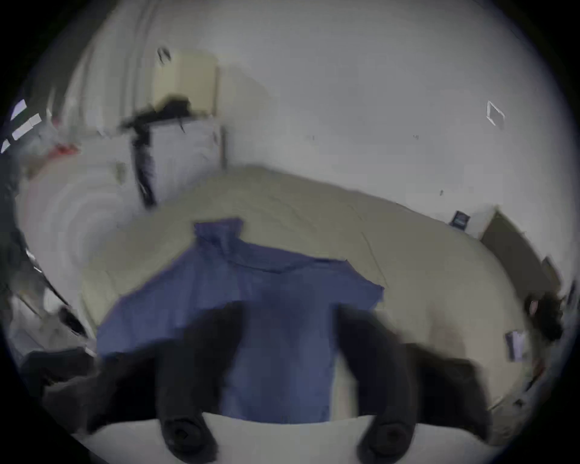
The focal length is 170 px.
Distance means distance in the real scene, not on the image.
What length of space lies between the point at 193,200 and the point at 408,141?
127.4 centimetres

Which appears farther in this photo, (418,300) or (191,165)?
(191,165)

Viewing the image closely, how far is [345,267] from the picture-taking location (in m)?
0.429

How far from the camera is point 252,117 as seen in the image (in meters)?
1.030

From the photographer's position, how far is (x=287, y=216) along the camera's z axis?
1.923ft

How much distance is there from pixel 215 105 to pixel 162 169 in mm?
644

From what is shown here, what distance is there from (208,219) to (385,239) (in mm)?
618

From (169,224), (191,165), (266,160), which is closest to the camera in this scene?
(169,224)

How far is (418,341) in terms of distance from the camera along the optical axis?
27.0cm

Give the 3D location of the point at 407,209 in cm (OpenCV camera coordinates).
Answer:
(72.0, -14.3, 89.6)

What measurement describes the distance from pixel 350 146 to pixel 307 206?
2.134ft

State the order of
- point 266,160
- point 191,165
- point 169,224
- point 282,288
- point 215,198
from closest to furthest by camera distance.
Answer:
point 282,288 → point 169,224 → point 215,198 → point 191,165 → point 266,160

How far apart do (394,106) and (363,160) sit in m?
0.442

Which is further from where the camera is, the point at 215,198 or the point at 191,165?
the point at 191,165

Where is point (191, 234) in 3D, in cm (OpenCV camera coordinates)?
(-28.6, 0.6, 44.7)

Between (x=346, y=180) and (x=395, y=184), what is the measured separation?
365 mm

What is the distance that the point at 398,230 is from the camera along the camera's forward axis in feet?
2.128

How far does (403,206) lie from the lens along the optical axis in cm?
93.3

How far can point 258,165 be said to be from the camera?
105.4 cm

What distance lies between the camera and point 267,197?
0.689 m

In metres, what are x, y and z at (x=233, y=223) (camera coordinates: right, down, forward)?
(-0.174, -0.028, 0.512)

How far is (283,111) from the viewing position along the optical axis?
3.175ft

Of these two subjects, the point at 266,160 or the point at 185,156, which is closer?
the point at 185,156
